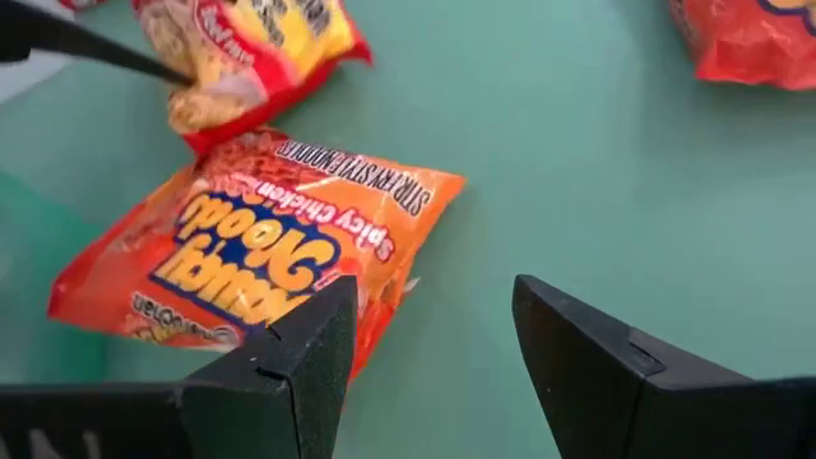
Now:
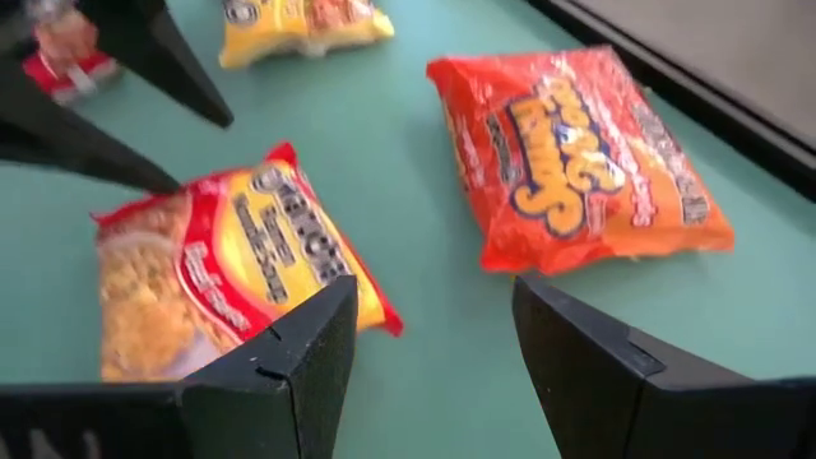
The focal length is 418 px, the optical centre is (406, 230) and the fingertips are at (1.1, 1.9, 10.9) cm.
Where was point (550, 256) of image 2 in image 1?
[802, 65]
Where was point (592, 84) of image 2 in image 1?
out of view
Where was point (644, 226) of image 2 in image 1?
out of view
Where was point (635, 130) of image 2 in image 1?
out of view
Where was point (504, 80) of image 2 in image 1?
out of view
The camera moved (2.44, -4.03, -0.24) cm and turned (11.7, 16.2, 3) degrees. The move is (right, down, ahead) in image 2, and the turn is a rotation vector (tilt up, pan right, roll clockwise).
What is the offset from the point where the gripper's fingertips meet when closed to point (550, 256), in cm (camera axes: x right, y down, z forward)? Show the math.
In image 1: (802, 65)
Lens distortion: small
With the camera's turn undone = (802, 65) rotated by (-11.7, -16.2, -3) degrees = (603, 165)
Disparity in y = 165 - 256 = -91 px
Pixels from centre = 165 - 230 = -65 px
Depth = (focal length * move down - pixels from centre * move ahead) / disparity = (418 * (-4.03) - (-65) * (-0.24)) / (-91) = (-1684.54 - 15.6) / (-91) = -1700.14 / (-91) = 18.7 cm
Right of the camera = (x - centre x) * depth / focal length = (550 - 406) * 18.7 / 418 = 6.4 cm
Down from the camera = (y - centre y) * depth / focal length = (256 - 230) * 18.7 / 418 = 1.2 cm
Offset = (right, down, depth) - fingertips = (6.4, 1.2, 18.7) - (1.1, 1.9, 10.9) = (5.3, -0.7, 7.8) cm
Would closing now pinch that exact spot? no
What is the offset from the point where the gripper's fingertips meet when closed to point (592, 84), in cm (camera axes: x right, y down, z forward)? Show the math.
In image 1: out of view, so can't triangulate
Estimated depth: about 22.5 cm
Right of the camera = (x - centre x) * depth / focal length = (592 - 406) * 22.5 / 418 = 10.0 cm
Down from the camera = (y - centre y) * depth / focal length = (84 - 230) * 22.5 / 418 = -7.9 cm
Offset = (right, down, depth) - fingertips = (10.0, -7.9, 22.5) - (1.1, 1.9, 10.9) = (8.9, -9.8, 11.6) cm
Would closing now pinch that exact spot? no
